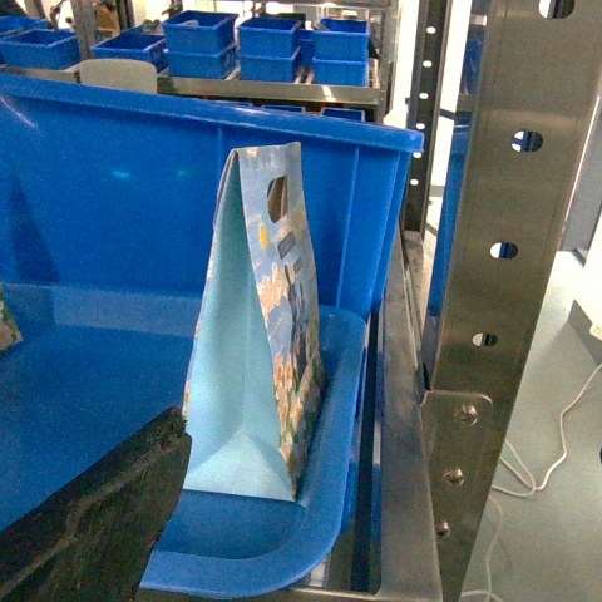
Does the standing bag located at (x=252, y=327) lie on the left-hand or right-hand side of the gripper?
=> From what I can see, left.
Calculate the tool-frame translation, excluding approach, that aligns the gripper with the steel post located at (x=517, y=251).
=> Go 67 mm right and 23 mm down.
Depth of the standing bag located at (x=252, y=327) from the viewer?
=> It's about 216 mm away.
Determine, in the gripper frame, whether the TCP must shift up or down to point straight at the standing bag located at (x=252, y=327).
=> The gripper should go down.
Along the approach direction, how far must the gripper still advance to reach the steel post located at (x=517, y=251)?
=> 143 mm more.
